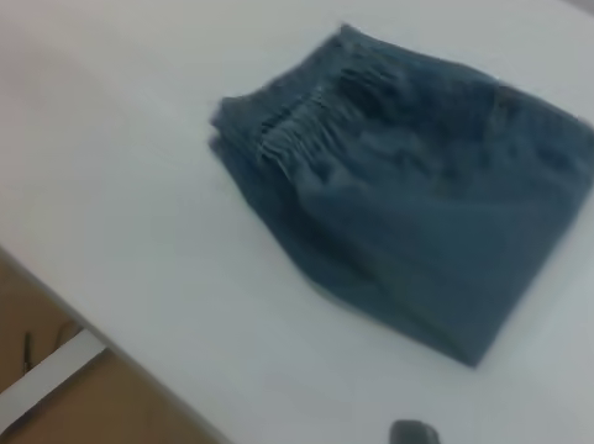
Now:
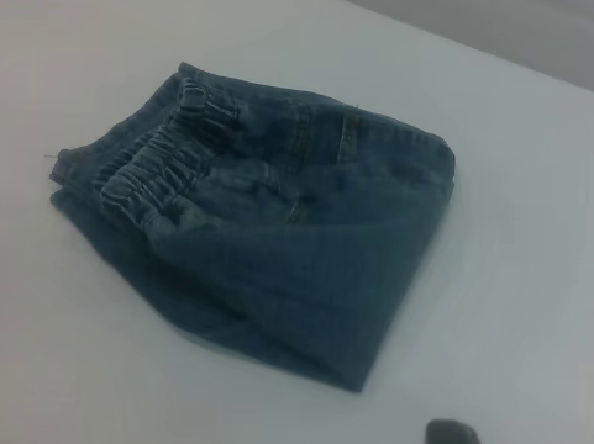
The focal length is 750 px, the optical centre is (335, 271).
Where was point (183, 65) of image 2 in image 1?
[345, 27]
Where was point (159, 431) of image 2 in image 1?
[285, 371]
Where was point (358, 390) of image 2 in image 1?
[474, 366]
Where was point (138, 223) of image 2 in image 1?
[290, 177]
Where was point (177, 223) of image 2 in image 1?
[325, 182]
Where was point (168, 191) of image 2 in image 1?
[320, 150]
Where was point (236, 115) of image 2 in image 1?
[392, 82]
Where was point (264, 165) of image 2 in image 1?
[411, 134]
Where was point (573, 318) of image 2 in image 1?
out of view
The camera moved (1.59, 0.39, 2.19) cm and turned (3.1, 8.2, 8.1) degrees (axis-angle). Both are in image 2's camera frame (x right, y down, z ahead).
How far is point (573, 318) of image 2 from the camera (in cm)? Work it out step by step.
In image 1: out of view, so can't triangulate
Depth by eye ≈ 55.9 cm
